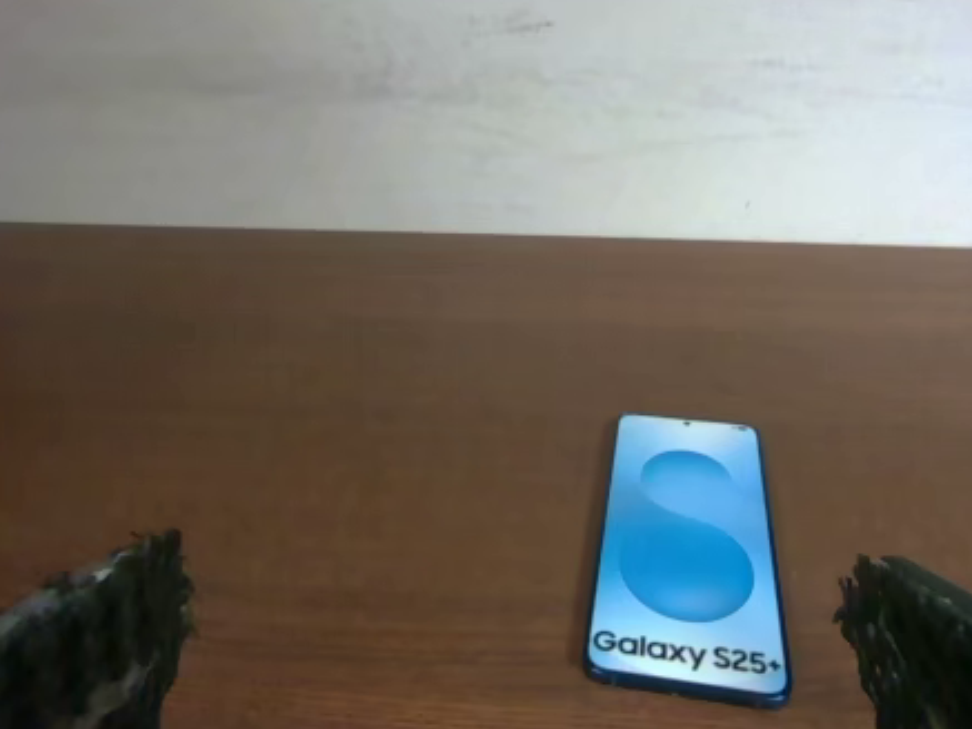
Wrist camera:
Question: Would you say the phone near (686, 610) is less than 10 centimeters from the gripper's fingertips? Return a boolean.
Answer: false

